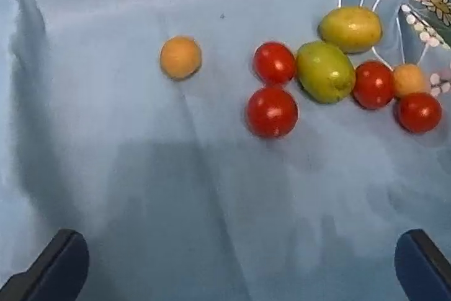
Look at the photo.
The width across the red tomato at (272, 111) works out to 2.9 centimetres.
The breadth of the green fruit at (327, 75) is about 3.3 centimetres.
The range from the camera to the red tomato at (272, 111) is 20.4 centimetres.
